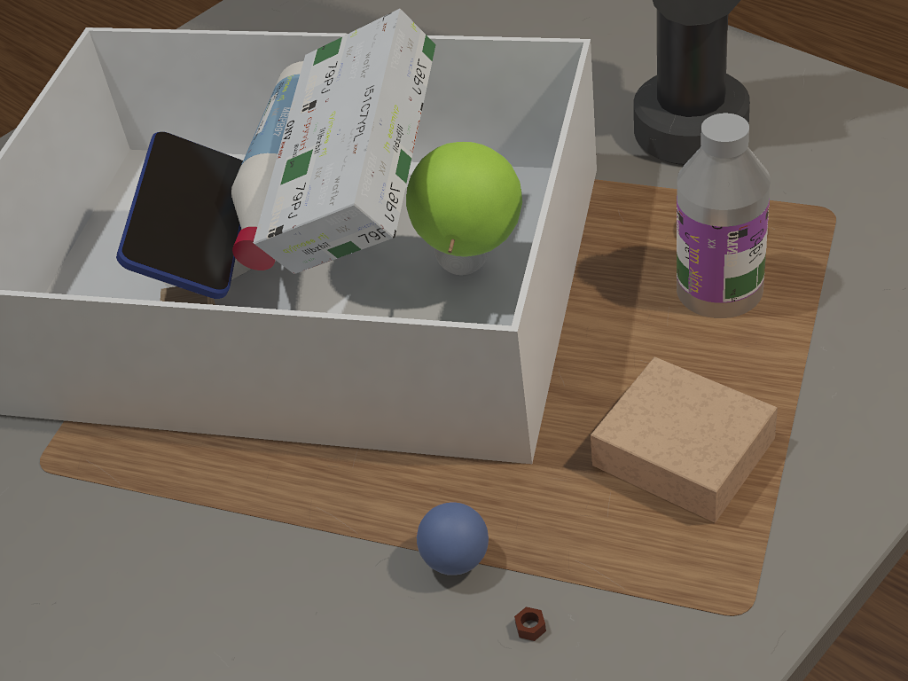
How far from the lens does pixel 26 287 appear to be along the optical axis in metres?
1.021

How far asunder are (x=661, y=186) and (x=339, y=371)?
33.8 cm

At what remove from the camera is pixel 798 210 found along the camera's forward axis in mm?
1023

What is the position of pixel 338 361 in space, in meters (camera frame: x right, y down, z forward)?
(-0.071, 0.013, 0.849)

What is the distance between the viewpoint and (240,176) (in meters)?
0.958

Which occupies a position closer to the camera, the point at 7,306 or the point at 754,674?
the point at 754,674

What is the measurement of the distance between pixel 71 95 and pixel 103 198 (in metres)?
0.094

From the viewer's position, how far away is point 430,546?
2.634 ft

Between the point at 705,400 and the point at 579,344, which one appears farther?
the point at 579,344

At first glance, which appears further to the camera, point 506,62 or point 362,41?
point 506,62

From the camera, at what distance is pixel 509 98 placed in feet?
3.433

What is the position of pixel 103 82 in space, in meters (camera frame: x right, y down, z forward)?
(-0.283, -0.208, 1.113)

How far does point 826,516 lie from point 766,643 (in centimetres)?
9.8

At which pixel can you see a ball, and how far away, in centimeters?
(452, 538), 79.9 centimeters

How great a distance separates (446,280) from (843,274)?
282mm

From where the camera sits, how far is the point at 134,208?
3.090 ft

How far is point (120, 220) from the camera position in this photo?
110.0 centimetres

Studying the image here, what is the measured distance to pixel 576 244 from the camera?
100.5 cm

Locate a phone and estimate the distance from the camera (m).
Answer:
[183,217], 0.958 m
